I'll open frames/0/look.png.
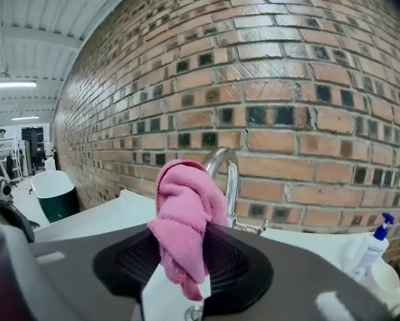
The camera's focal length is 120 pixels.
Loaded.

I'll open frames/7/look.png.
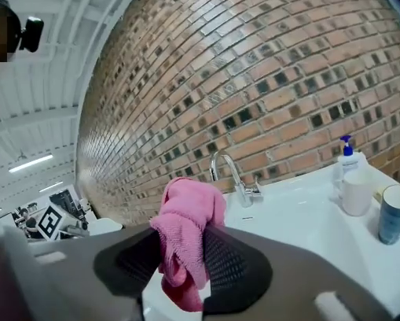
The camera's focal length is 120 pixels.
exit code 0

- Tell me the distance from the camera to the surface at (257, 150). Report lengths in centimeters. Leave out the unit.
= 45.8
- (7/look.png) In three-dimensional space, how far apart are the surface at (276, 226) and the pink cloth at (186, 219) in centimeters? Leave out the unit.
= 42.1
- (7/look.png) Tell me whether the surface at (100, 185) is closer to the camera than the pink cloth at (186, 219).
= No.
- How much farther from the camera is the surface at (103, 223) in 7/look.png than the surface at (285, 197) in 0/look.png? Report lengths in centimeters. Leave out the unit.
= 142.8
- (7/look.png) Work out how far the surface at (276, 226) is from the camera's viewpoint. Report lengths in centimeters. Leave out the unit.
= 35.0
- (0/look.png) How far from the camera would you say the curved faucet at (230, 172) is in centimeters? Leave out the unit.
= 22.9
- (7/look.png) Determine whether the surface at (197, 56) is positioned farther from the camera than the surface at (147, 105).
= No.
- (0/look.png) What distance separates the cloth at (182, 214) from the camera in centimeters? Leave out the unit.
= 8.4
